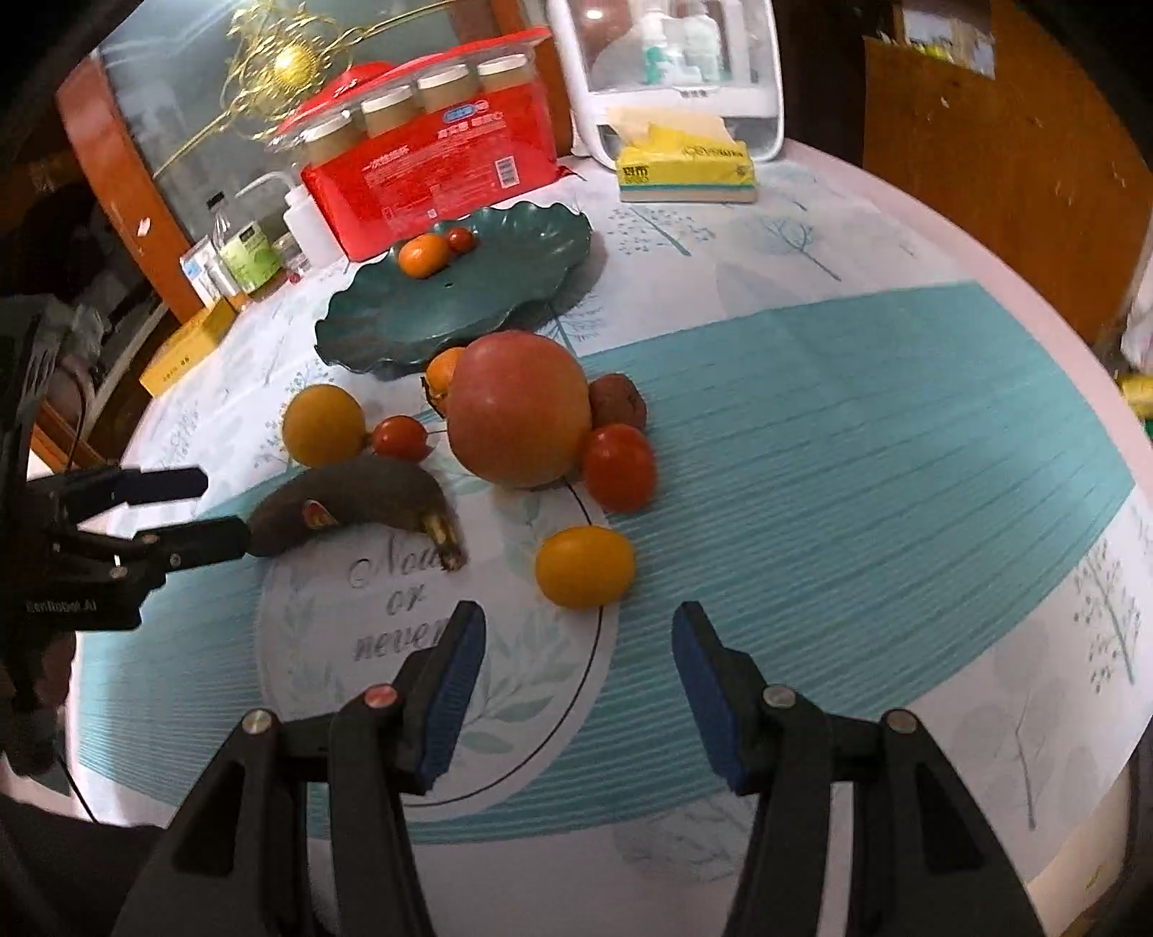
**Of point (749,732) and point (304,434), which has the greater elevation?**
point (749,732)

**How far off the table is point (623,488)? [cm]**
2.2 cm

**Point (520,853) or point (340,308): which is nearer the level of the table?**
point (520,853)

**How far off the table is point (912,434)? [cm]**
0.0 cm

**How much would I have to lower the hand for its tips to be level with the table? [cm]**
4.5 cm

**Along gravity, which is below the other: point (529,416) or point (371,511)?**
point (371,511)

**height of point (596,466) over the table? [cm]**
2.9 cm

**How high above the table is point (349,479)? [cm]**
2.8 cm

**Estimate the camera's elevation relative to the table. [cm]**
17.2 cm

